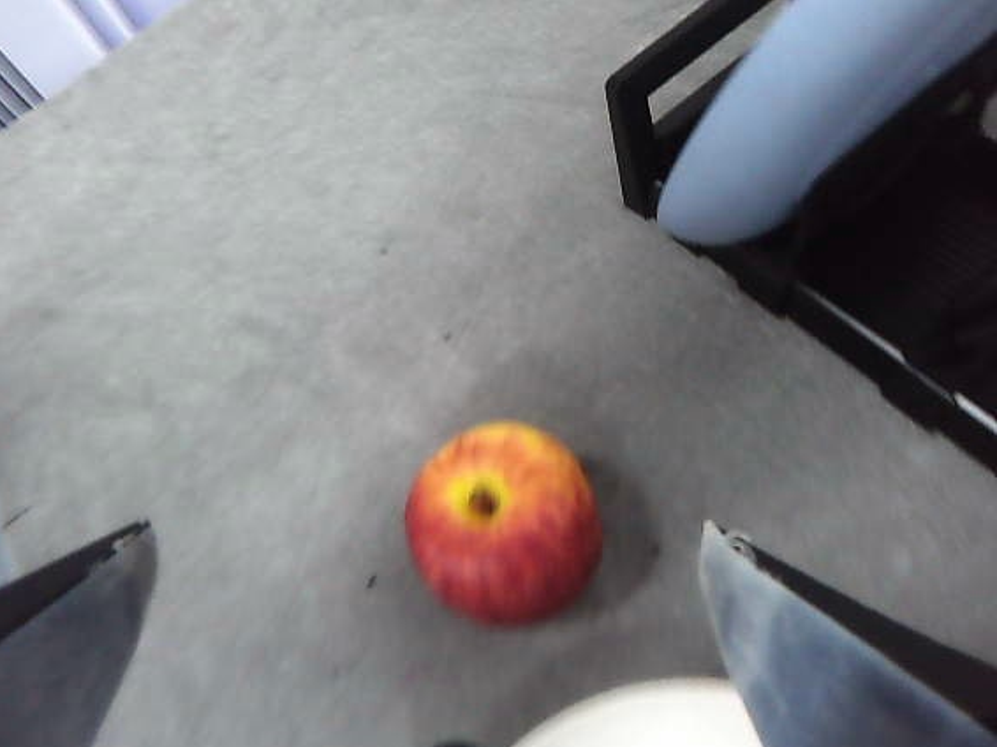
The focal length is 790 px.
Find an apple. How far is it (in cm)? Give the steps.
Pixel: (504, 518)
Endpoints: (471, 428), (535, 620)
Size in the image = √((535 − 471)² + (620 − 428)²) = 202 px
Real size ≈ 7.1 cm
Distance from the camera = focal length × real size / size in the image = 790 × 7.1 / 202 = 27.8 cm
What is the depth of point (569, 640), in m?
0.305
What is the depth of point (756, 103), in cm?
21.7
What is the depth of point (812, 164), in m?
0.254
